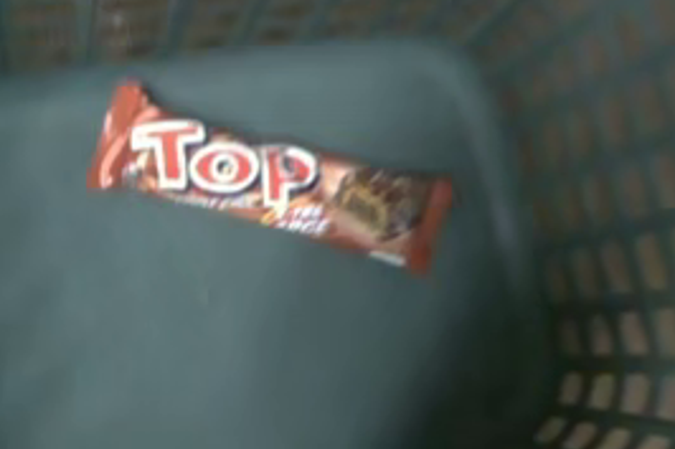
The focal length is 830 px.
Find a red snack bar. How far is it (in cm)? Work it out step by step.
Pixel: (374, 211)
Edge pixels: (101, 132), (436, 235)
Apparent size = √((436 - 101)² + (235 - 132)²) = 350 px
Real size ≈ 17.6 cm
Distance from the camera = focal length · real size / apparent size = 830 · 17.6 / 350 = 41.7 cm
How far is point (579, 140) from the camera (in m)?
0.413
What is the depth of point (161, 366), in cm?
38.0
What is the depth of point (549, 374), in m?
0.445
